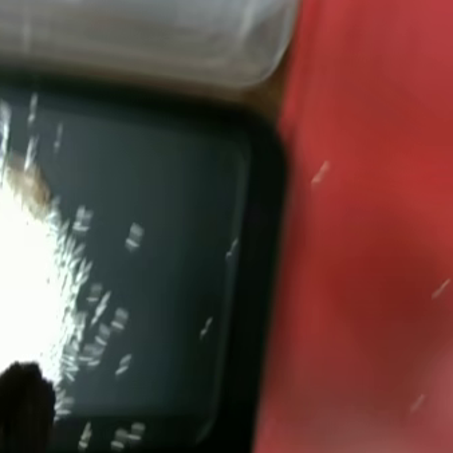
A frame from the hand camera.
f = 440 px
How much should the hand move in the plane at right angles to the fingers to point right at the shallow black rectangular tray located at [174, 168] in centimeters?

left 4.2 cm, up 0.6 cm

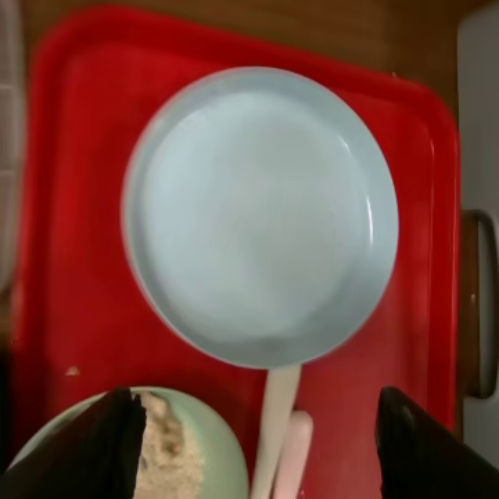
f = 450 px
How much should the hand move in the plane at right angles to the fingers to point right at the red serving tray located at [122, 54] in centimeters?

left 8.1 cm, up 6.0 cm

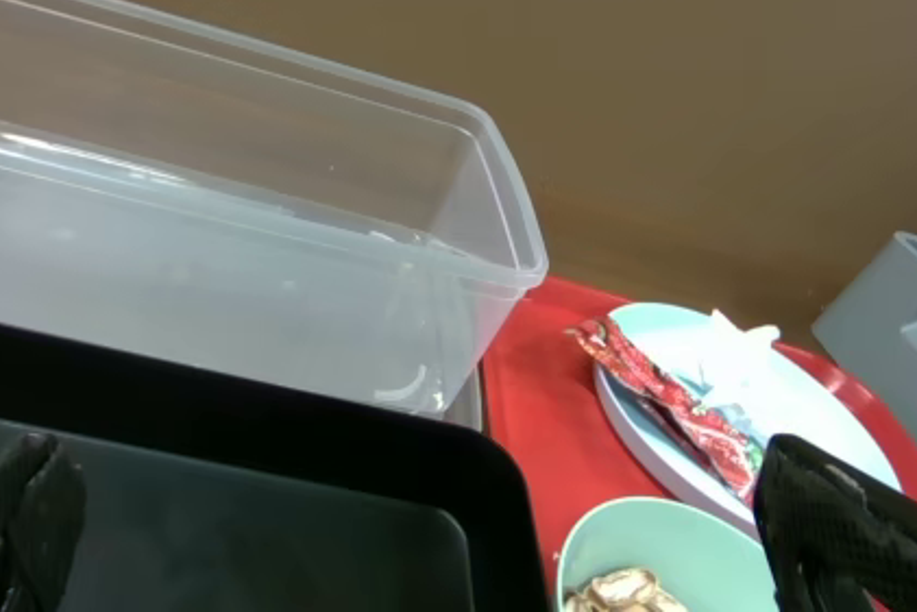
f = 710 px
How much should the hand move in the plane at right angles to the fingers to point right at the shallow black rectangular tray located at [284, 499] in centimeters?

left 5.4 cm, down 15.2 cm

